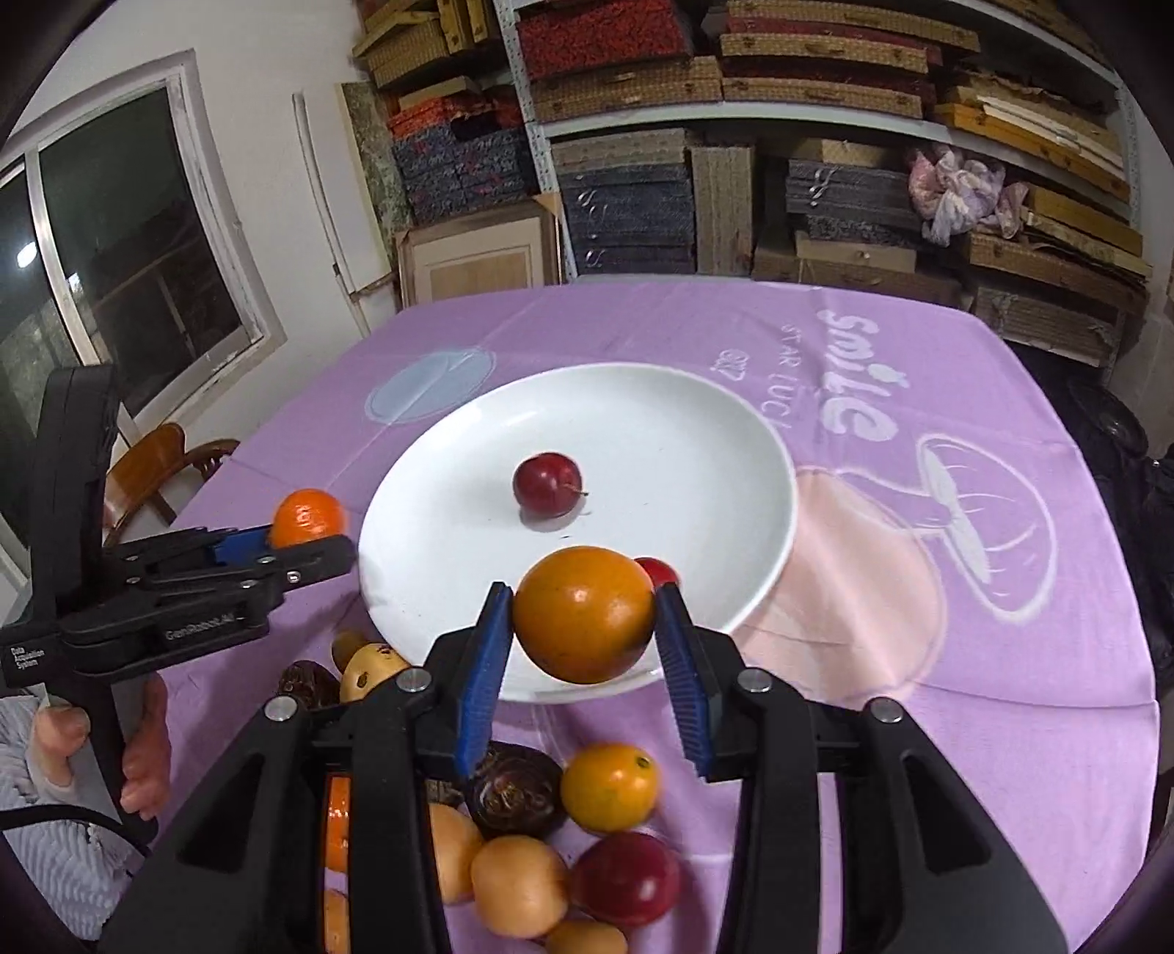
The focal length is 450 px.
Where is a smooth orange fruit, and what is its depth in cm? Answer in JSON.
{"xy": [584, 613], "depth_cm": 11.4}
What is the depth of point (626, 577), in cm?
12.2
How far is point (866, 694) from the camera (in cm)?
15.2
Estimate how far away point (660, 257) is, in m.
1.22
